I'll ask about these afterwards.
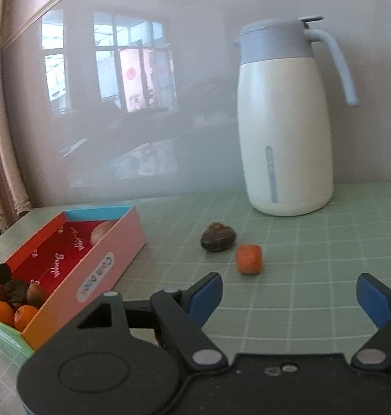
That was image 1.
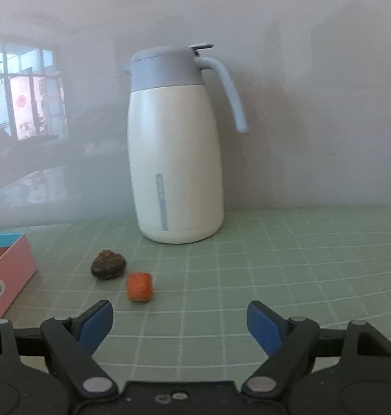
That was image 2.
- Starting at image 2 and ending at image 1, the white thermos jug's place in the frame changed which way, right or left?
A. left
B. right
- B
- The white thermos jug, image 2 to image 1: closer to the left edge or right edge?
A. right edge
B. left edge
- A
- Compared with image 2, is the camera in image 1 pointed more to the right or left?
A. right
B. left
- B
